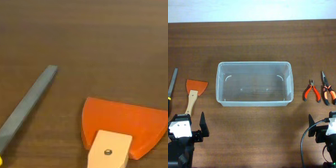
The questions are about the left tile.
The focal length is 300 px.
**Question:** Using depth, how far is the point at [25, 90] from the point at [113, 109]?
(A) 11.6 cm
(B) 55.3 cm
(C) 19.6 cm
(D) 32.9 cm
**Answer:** A

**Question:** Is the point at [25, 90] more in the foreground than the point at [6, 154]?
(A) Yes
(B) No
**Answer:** B

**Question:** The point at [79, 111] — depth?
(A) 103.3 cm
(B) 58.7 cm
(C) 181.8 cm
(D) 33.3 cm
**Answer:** D

